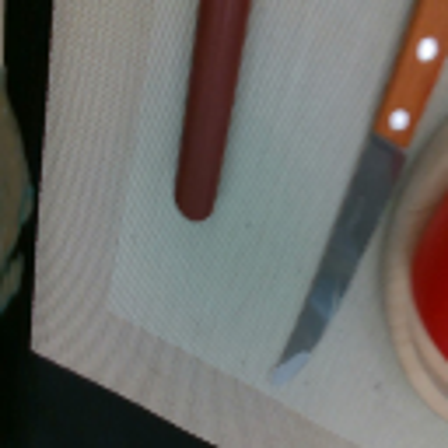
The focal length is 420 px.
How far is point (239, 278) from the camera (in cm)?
22.4
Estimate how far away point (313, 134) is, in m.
0.20
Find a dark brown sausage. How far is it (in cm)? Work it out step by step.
Position in the image: (222, 22)
Edges: (187, 104), (228, 111)
Span in the image = √((228 - 187)² + (111 - 104)²) = 42 px
True span ≈ 1.9 cm
Distance = focal length × true span / span in the image = 420 × 1.9 / 42 = 19.0 cm
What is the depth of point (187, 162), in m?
0.20
